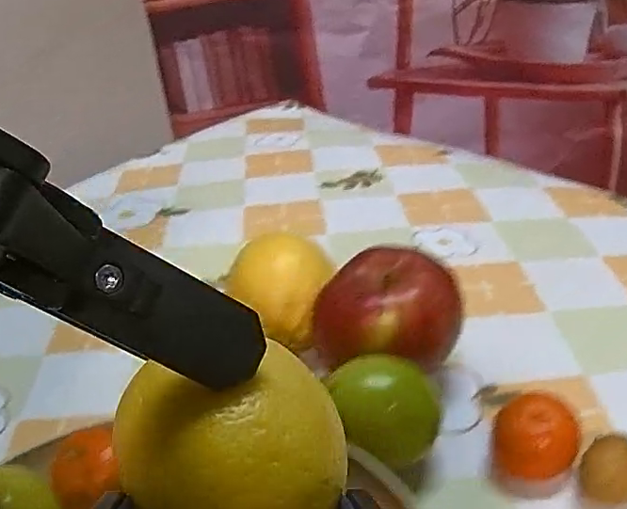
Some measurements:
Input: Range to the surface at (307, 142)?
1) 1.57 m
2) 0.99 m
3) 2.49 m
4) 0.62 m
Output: 4
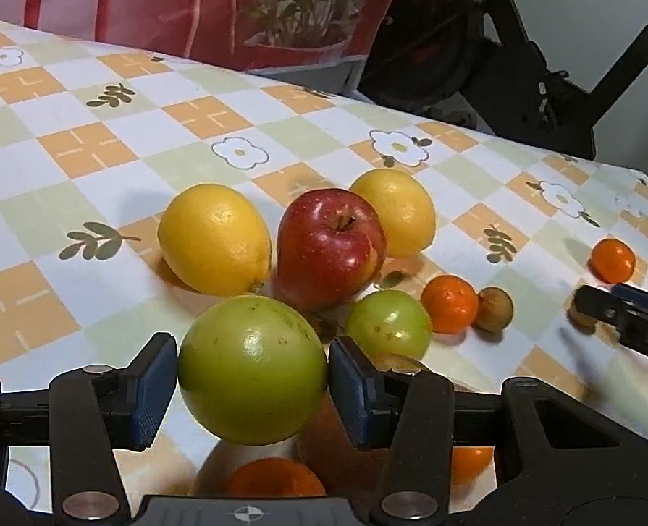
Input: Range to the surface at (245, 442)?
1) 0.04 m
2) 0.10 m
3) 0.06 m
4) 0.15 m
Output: 4
